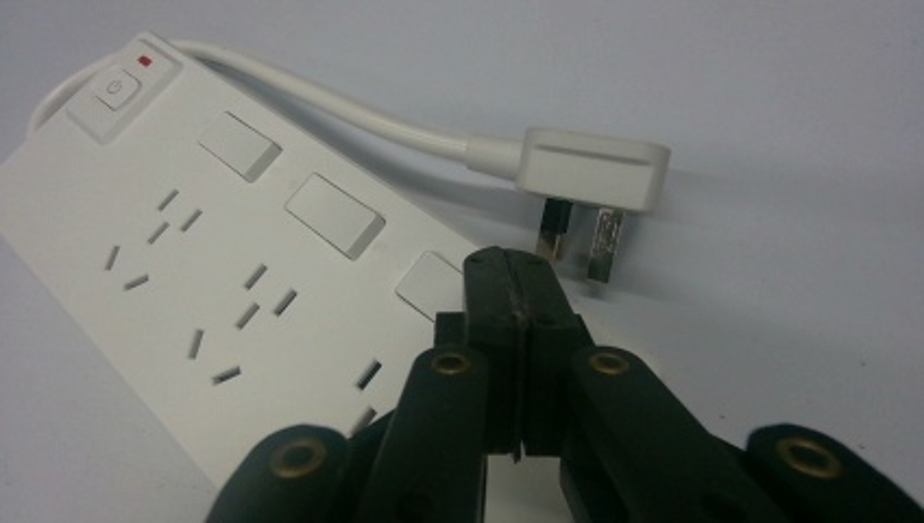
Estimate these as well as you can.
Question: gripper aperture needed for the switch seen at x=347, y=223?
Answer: 1.3 centimetres wide.

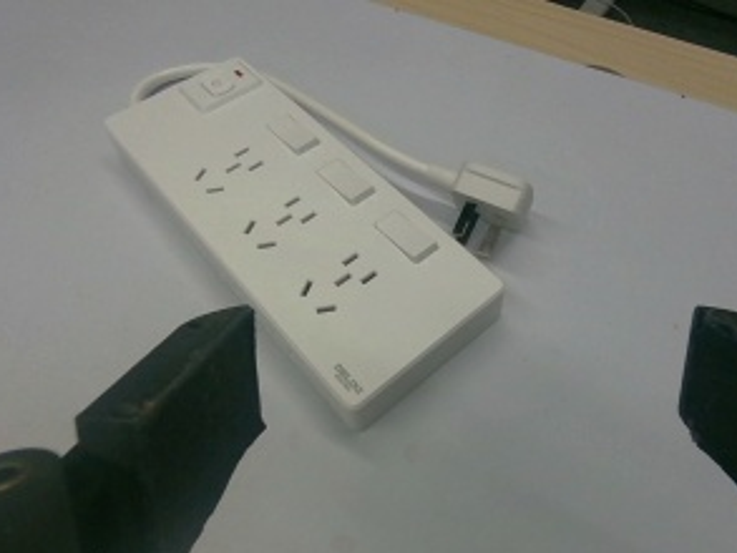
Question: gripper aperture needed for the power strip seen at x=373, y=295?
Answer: 8.5 centimetres wide.

